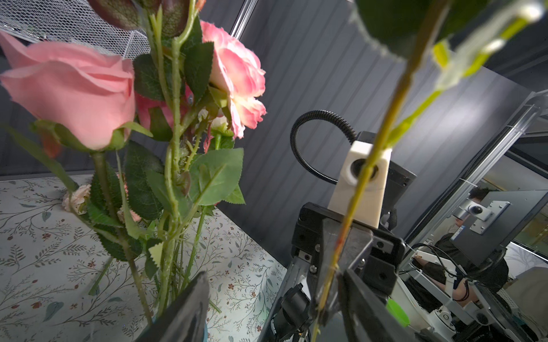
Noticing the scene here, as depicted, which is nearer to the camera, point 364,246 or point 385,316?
point 385,316

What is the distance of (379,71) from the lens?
27.07 inches

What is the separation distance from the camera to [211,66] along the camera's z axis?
115 millimetres

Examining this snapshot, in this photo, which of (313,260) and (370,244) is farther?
(313,260)

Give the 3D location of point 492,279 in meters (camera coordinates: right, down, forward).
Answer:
(0.569, 0.264, 0.501)

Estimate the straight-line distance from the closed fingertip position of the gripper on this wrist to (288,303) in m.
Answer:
0.473

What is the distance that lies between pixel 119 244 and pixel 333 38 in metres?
0.853

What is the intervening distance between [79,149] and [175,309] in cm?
10.9

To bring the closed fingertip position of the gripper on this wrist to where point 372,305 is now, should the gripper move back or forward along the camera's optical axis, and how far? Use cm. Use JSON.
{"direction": "back", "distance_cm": 2.5}

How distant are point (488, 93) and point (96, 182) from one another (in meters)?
0.951

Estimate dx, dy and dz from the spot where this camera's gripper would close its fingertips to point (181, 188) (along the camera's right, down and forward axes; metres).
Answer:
(-0.066, -0.039, 0.044)

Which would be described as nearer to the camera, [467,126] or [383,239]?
[383,239]

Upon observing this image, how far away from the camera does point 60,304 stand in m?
0.351

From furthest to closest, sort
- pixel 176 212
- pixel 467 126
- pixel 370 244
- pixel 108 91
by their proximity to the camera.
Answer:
1. pixel 467 126
2. pixel 370 244
3. pixel 176 212
4. pixel 108 91

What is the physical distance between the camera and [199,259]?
598 mm

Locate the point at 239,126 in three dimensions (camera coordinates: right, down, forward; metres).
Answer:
(-0.024, -0.029, 0.135)

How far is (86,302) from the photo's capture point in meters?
0.373

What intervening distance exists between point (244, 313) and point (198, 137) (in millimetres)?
556

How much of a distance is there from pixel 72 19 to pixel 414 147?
0.961m

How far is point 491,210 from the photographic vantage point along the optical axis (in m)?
0.592

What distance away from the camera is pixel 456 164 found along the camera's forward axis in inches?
25.15

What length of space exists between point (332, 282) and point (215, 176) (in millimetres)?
105

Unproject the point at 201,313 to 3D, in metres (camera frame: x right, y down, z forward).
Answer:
(-0.032, 0.058, 0.084)

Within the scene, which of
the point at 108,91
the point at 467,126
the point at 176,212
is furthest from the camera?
the point at 467,126

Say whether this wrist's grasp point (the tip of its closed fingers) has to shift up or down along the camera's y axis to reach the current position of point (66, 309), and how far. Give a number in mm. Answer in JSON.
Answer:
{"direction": "down", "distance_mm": 185}

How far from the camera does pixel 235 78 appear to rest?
0.397 feet

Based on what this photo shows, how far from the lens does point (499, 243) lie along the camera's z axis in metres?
0.503
